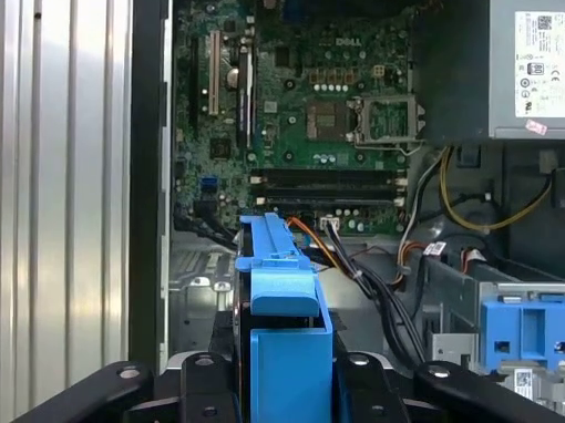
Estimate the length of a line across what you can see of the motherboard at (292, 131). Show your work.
True size: about 20.1 cm
Edge pixels: (289, 215), (298, 23)
Size in pixels = sqrt((298 - 289)^2 + (215 - 23)^2) = 192 px
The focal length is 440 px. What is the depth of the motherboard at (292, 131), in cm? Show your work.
Distance = focal length * true size / size in pixels = 440 * 20.1 / 192 = 46.1 cm
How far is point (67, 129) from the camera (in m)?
0.479
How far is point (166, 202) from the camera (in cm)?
30.8
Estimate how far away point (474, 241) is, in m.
0.454
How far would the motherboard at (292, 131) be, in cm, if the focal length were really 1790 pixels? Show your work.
Distance = focal length * true size / size in pixels = 1790 * 20.1 / 192 = 187.4 cm
